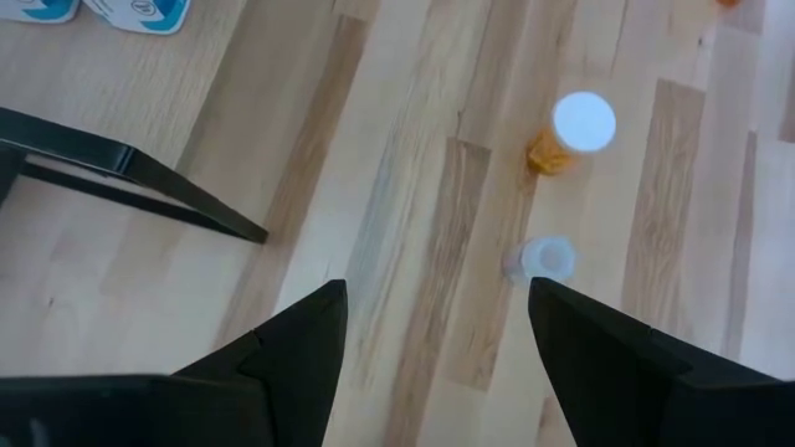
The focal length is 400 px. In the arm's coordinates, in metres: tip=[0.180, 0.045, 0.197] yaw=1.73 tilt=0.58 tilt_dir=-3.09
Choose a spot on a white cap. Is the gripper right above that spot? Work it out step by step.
White cap: pixel (584, 116)
Where the gripper would land: (397, 312)
Offset right in the image ≈ 0.129 m
Offset up in the image ≈ 0.133 m
Image right, in the arm's axes = (cos(yaw), sin(yaw)) = (cos(1.73), sin(1.73)) = (-0.159, 0.987)
Image up, in the arm's axes = (-sin(yaw), cos(yaw)) = (-0.987, -0.159)
Move = offset right * image right + offset up * image up = 0.129 * (-0.159, 0.987) + 0.133 * (-0.987, -0.159) = (-0.152, 0.106) m
New position = tip + move = (0.180, 0.045) + (-0.152, 0.106) = (0.028, 0.151) m
Distance to move = sqrt((-0.152)^2 + 0.106^2) = 0.185 m
Lined up (within 0.02 m)? 0.185 >= 0.02, so no
